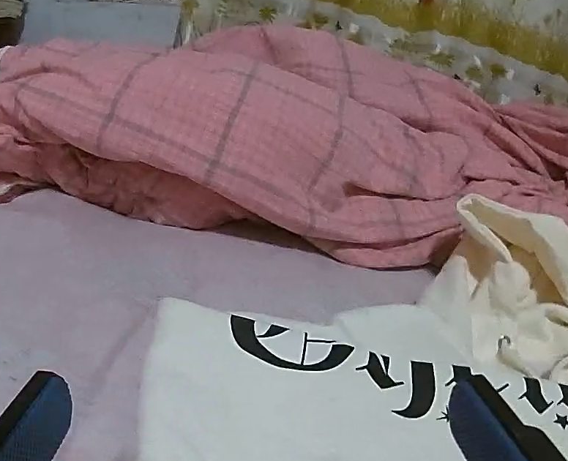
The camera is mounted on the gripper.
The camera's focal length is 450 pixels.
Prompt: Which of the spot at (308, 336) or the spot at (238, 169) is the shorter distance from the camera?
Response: the spot at (308, 336)

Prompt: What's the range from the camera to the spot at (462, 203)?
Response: 432 mm

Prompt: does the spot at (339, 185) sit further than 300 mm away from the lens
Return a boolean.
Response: true

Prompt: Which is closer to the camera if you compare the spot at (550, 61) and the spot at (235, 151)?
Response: the spot at (235, 151)

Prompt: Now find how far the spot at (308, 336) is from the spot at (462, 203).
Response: 227 mm

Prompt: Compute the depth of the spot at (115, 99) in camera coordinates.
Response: 411 mm

